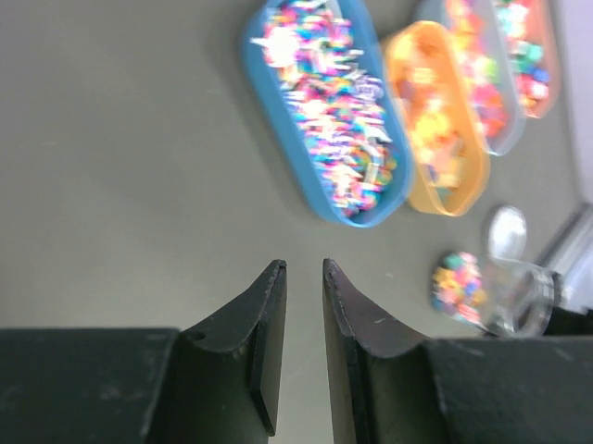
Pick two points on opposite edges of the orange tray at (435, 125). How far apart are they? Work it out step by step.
True size ≈ 19.4 cm
Edge pixels: (422, 20), (454, 216)
Apparent size = √((454 - 422)² + (216 - 20)²) = 199 px
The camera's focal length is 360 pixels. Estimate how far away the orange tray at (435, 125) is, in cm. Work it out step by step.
Depth = focal length × true size / apparent size = 360 × 19.4 / 199 = 35.1 cm
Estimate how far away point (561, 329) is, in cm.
54.7
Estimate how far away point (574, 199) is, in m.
0.668
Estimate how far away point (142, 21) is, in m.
0.234
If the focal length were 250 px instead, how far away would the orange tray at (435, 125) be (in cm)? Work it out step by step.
Depth = focal length × true size / apparent size = 250 × 19.4 / 199 = 24.4 cm
